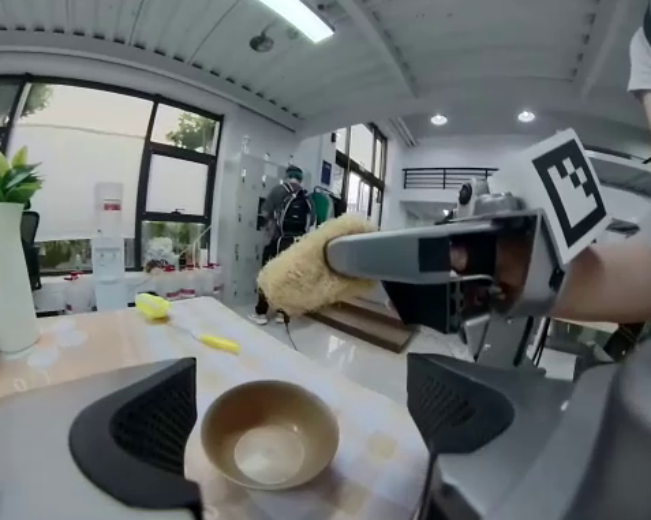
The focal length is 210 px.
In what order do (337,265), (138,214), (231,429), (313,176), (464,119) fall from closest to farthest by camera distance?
(337,265), (231,429), (138,214), (313,176), (464,119)

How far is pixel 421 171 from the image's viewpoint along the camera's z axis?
7.697m

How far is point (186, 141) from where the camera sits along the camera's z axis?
210.3 cm

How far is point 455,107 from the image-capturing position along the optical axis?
1919 millimetres

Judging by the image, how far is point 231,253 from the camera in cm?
220.4

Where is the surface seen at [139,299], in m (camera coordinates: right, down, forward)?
(-0.386, 0.086, 0.328)

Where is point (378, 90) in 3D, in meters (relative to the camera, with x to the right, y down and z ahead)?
(0.742, -2.190, 2.209)

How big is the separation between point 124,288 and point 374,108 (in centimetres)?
361.1

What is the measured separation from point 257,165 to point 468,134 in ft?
27.159

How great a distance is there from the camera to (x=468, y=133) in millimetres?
6198

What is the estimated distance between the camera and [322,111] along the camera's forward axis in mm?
2846

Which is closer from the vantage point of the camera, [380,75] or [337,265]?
[337,265]

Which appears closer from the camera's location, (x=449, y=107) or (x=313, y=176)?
(x=449, y=107)

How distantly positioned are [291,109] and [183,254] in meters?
2.753

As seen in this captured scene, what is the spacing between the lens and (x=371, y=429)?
0.195m

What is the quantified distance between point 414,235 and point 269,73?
299.9 centimetres

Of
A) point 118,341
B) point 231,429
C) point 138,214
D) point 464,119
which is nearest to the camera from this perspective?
point 231,429

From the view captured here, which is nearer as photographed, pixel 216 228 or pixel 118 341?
pixel 118 341

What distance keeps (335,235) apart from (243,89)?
328.2cm

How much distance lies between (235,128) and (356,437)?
330.0 centimetres

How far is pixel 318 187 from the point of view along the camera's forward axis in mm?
3709

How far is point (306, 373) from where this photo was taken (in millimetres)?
283

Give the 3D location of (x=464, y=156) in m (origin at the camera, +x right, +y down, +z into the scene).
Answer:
(5.272, -3.820, 6.540)
